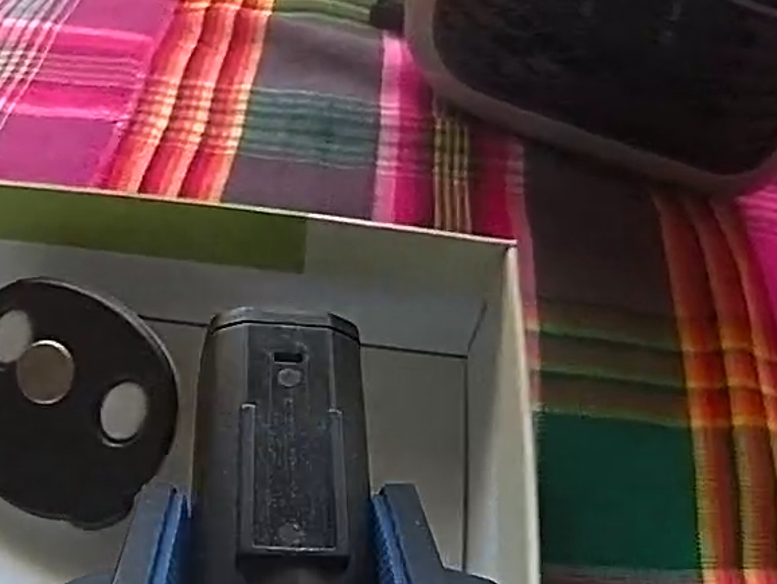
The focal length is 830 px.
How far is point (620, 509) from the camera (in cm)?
15.1
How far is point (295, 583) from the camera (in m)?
0.101
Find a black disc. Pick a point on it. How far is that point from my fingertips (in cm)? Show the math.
Where the fingertips would meet: pixel (275, 530), depth ≈ 12.9 cm
Black disc: pixel (61, 404), depth ≈ 13.8 cm
Forward = object depth - fingertip depth = 13.8 - 12.9 = 0.9 cm
Right of the fingertips ≈ -3.6 cm
Down from the fingertips ≈ -1.9 cm
Total distance = √(forward² + right² + down²) = √(0.9² + (-3.6)² + (-1.9)²) = 4.2 cm
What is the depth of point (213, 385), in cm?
12.2
